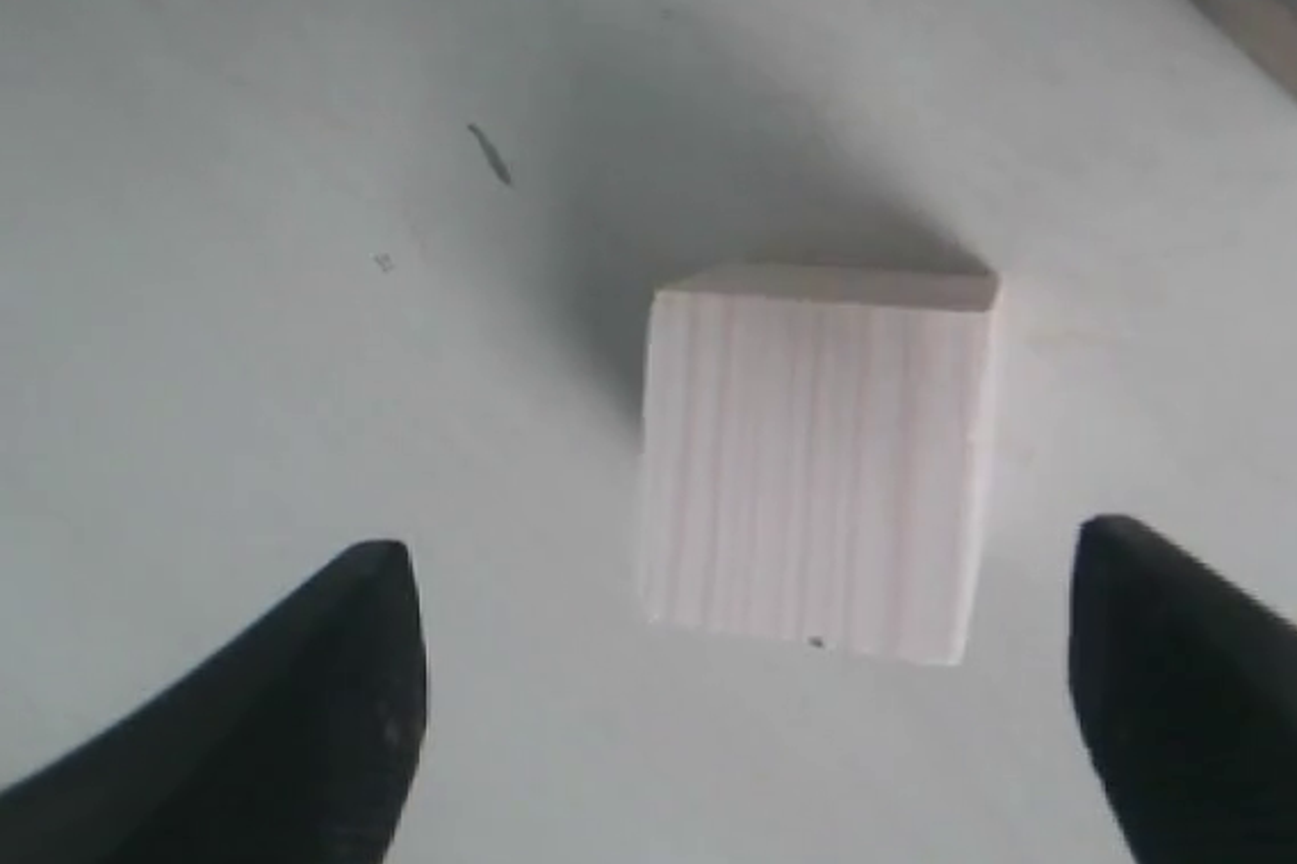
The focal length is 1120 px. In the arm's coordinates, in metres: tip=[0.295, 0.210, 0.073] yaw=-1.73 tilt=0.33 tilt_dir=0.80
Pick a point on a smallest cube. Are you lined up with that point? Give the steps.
Smallest cube: pixel (812, 395)
Spot straight below the gripper: (810, 494)
Gap right in the image ≈ 0.000 m
Gap up in the image ≈ 0.014 m
Image right, in the arm's axes = (cos(yaw), sin(yaw)) = (cos(-1.73), sin(-1.73)) = (-0.159, -0.987)
Image up, in the arm's axes = (-sin(yaw), cos(yaw)) = (0.987, -0.159)
Move = gap right × image right + gap up × image up = 0.000 × (-0.159, -0.987) + 0.014 × (0.987, -0.159) = (0.014, -0.002) m
Target = tip + move = (0.295, 0.210) + (0.014, -0.002) = (0.309, 0.208) m
Length of the move = √(0.014² + (-0.002)²) = 0.014 m
Lined up (within 0.02 m)? 0.014 < 0.02, so yes
